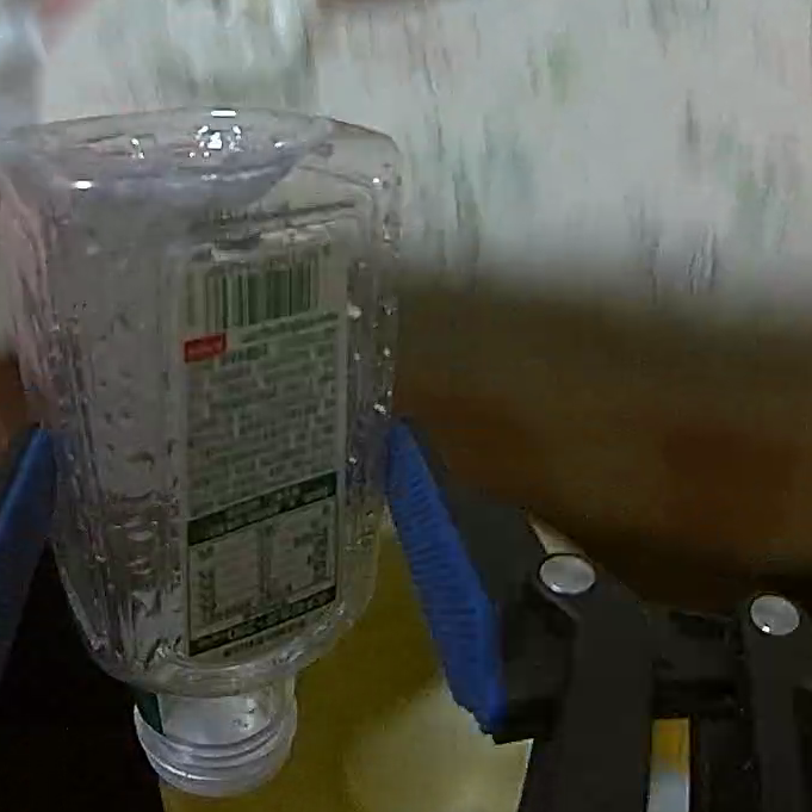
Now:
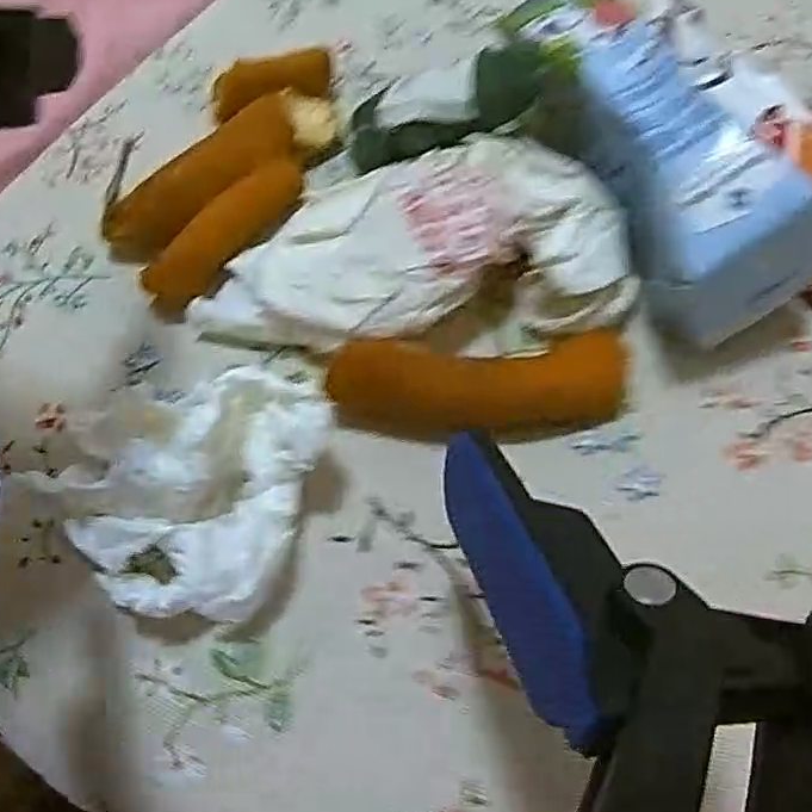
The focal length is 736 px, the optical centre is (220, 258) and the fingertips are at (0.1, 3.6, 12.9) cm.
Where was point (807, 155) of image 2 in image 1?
out of view
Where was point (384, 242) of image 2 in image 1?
out of view
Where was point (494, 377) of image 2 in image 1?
out of view
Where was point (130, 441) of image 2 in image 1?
[205, 22]
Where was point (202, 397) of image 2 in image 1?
out of view
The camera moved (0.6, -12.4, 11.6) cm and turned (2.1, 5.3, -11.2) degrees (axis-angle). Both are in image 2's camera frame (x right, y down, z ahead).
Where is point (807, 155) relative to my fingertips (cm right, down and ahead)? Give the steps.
In image 1: out of view, so can't triangulate
Depth by eye ≈ 17.9 cm
Right of the camera ≈ 18.9 cm
Down from the camera ≈ -3.3 cm
From the fingertips = (right, down, depth) − fingertips = (18.9, -3.3, 17.9) − (0.1, 3.6, 12.9) = (18.8, -6.9, 5.0) cm
Would closing now pinch that exact spot? no
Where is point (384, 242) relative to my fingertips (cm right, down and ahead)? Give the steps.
In image 1: out of view, so can't triangulate
Depth by eye ≈ 18.5 cm
Right of the camera = (x − centre x) × depth ÷ focal length = (384 − 220) × 18.5 ÷ 736 = 4.1 cm
Down from the camera = (y − centre y) × depth ÷ focal length = (242 − 258) × 18.5 ÷ 736 = -0.4 cm
From the fingertips = (right, down, depth) − fingertips = (4.1, -0.4, 18.5) − (0.1, 3.6, 12.9) = (4.0, -4.0, 5.6) cm
Would closing now pinch that exact spot? no
